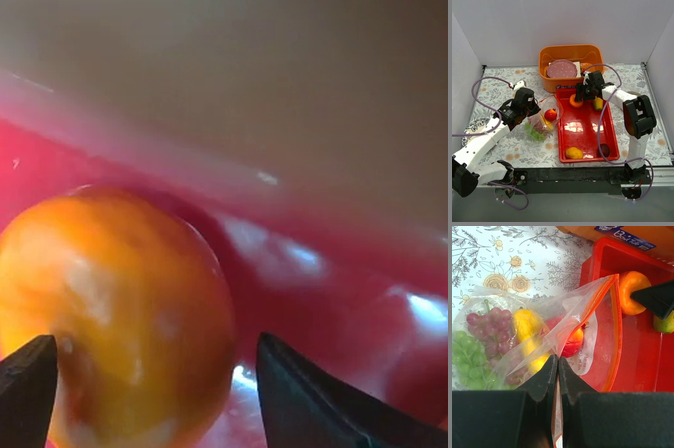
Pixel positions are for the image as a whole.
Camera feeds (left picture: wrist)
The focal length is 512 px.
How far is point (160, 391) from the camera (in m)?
0.12
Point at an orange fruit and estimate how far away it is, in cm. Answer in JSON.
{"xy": [117, 321], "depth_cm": 12.1}
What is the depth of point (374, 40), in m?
0.15
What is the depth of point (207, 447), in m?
0.20
